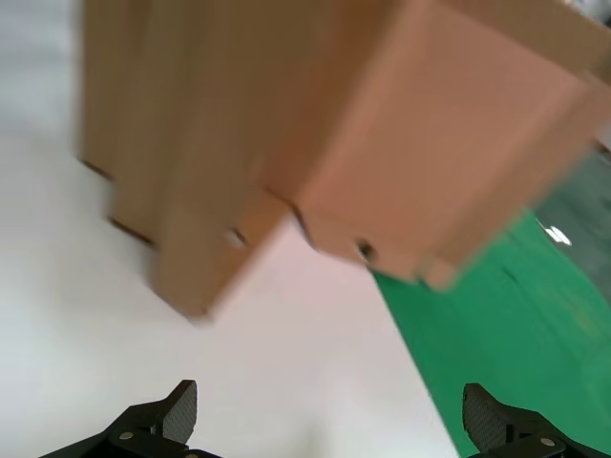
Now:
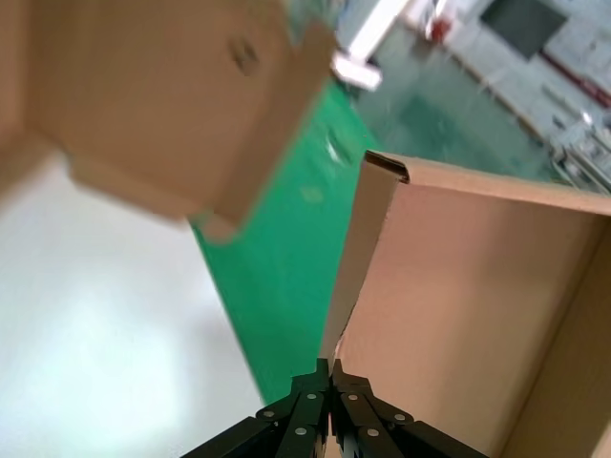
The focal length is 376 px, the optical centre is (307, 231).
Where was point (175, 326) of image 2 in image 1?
[362, 356]
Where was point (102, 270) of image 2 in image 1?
[290, 286]
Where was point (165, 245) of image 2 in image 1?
[339, 265]
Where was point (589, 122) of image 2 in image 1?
out of view
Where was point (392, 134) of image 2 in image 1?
hidden
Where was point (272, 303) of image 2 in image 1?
[444, 340]
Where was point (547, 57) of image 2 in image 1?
out of view
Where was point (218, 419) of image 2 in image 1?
out of view
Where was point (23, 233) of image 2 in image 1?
hidden
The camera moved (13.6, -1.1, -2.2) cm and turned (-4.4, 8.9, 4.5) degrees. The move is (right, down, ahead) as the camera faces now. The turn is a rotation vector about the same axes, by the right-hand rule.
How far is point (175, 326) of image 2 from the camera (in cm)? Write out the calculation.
In image 1: (362, 356)
Lens distortion: small
With the camera's turn undone = (362, 356) rotated by (4.4, -8.9, -4.5) degrees = (311, 321)
Shift in x = 311 - 175 = 136 px
Pixels from centre = 311 - 307 = 4 px
Depth = (focal length · move right - pixels from centre · move ahead) / shift = (376 · 13.6 - 4 · (-2.2)) / 136 = (5113.6 - (-8.8)) / 136 = 5122.4 / 136 = 37.7 cm
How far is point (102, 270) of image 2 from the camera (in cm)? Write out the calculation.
In image 1: (290, 286)
Lens distortion: small
With the camera's turn undone = (290, 286) rotated by (4.4, -8.9, -4.5) degrees = (234, 261)
Shift in x = 234 - 102 = 132 px
Pixels from centre = 234 - 307 = -73 px
Depth = (focal length · move right - pixels from centre · move ahead) / shift = (376 · 13.6 - (-73) · (-2.2)) / 132 = (5113.6 - 160.6) / 132 = 4953 / 132 = 37.5 cm
